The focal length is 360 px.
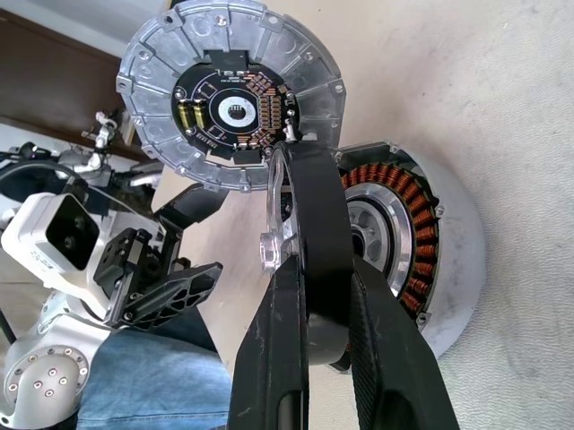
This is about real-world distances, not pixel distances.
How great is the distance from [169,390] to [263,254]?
23.46 inches

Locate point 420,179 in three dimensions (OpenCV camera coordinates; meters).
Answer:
(0.048, -0.011, 0.125)

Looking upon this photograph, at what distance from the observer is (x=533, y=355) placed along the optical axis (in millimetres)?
111

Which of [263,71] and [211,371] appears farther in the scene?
[211,371]

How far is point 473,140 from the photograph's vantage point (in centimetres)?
14.1

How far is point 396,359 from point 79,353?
0.28 metres

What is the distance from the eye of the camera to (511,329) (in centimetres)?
11.7

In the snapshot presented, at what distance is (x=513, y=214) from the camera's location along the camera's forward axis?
12.3cm

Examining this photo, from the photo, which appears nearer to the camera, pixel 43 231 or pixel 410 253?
pixel 410 253

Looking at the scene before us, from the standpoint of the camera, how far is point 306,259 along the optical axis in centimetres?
8.2

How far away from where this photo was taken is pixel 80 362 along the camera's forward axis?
0.27 meters

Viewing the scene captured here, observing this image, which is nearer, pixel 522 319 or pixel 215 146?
pixel 522 319

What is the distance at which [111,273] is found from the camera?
21.9 centimetres

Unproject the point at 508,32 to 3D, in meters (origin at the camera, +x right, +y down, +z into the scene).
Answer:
(0.087, -0.069, 0.138)

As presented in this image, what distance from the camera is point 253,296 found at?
0.25m

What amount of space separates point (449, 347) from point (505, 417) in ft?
0.08

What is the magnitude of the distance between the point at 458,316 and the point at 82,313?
0.24 m
